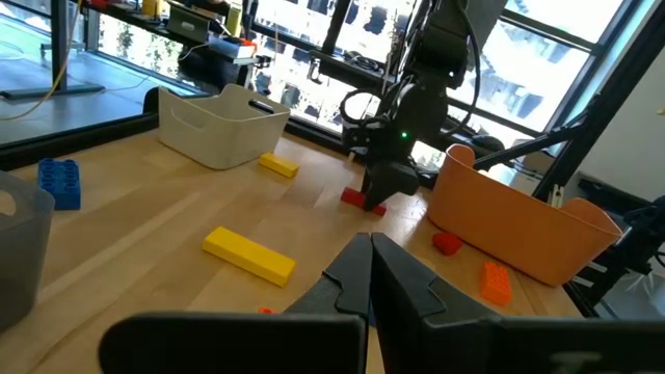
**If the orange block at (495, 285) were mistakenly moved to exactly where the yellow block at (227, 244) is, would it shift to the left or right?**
Left

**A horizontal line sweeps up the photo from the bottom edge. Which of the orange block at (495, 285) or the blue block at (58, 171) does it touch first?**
The orange block

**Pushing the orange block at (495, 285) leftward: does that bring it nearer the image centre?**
Yes

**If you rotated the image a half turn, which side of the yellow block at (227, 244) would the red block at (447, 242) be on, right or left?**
Left

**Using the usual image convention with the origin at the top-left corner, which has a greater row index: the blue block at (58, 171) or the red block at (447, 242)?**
The red block

